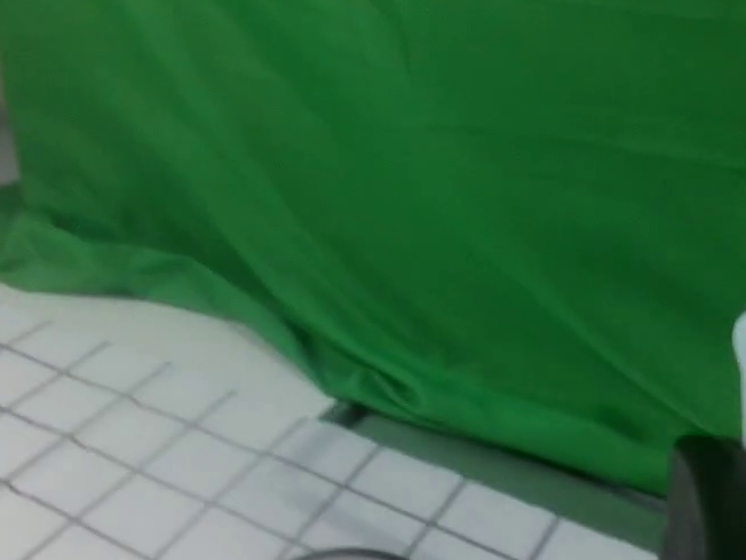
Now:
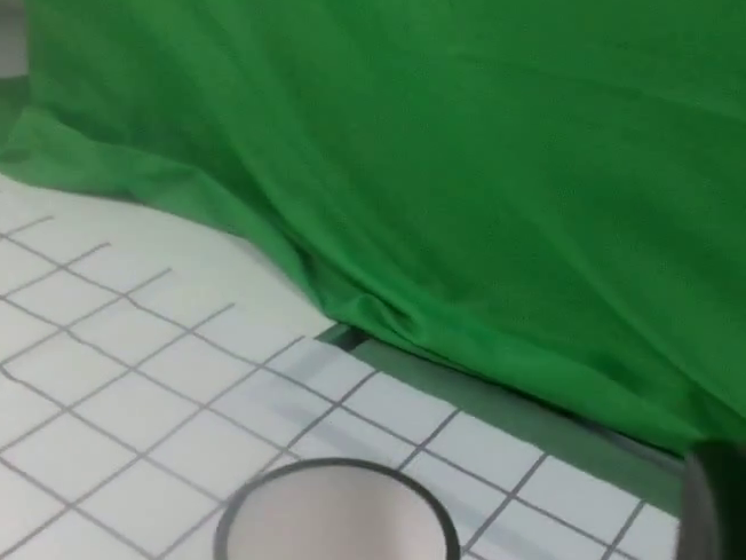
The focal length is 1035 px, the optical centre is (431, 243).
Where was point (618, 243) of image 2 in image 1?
[605, 296]
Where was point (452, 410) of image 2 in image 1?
[460, 480]
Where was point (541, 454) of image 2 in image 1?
[554, 518]
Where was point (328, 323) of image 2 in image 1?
[330, 402]
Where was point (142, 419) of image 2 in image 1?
[149, 522]
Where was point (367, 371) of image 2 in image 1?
[371, 448]
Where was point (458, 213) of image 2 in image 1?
[445, 280]
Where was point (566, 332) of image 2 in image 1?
[565, 389]
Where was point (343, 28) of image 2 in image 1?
[314, 109]
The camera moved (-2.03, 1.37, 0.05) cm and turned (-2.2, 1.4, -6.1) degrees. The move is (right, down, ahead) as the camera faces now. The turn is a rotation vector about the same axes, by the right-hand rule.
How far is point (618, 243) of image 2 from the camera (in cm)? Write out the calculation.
Match in image 1: (605, 296)
Lens distortion: small
Without the rotation = (605, 296) rotated by (2.2, -1.4, 6.1) degrees = (574, 273)
Disparity in x = 574 - 618 = -44 px
Pixels from centre = 574 - 431 = 143 px
Depth = (focal length × move right - pixels from centre × move ahead) / disparity = (1035 × (-2.03) - 143 × 0.05) / (-44) = (-2101.05 - 7.15) / (-44) = -2108.2 / (-44) = 47.9 cm
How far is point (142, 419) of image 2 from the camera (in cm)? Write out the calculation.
Match in image 1: (149, 522)
Lens distortion: small
Without the rotation = (149, 522) rotated by (2.2, -1.4, 6.1) degrees = (98, 449)
Disparity in x = 98 - 142 = -44 px
Pixels from centre = 98 - 431 = -333 px
Depth = (focal length × move right - pixels from centre × move ahead) / disparity = (1035 × (-2.03) - (-333) × 0.05) / (-44) = (-2101.05 - (-16.65)) / (-44) = -2084.4 / (-44) = 47.4 cm
